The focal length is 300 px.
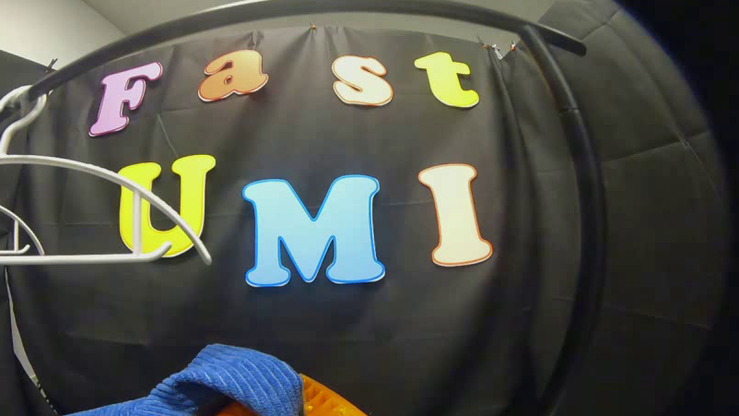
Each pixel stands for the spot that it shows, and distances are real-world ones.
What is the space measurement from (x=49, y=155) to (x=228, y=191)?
2.522 ft

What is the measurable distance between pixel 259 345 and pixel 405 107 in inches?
34.91

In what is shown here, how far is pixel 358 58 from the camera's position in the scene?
904 mm

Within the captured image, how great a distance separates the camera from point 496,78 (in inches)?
37.35

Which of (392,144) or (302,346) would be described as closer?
(302,346)

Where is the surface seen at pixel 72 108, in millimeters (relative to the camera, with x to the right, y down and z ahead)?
(-1087, -522, 647)

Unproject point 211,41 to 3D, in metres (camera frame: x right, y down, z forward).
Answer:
(-0.532, -0.765, 0.854)

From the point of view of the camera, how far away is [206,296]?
648 millimetres

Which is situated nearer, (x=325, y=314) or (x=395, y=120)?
(x=325, y=314)

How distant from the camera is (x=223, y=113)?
0.790 m

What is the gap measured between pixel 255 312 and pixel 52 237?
0.746 meters

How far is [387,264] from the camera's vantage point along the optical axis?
0.762m

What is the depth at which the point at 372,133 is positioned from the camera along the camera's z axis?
2.770 feet

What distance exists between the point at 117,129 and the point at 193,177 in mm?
404

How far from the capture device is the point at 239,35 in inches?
34.50

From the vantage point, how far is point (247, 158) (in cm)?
77.0

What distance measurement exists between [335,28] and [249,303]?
1113 mm

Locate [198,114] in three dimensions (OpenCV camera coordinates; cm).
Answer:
(-50.5, -35.2, 77.5)

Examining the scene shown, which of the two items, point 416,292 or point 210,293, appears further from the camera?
point 416,292

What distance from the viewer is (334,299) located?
2.361 ft

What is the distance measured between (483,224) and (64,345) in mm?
1370
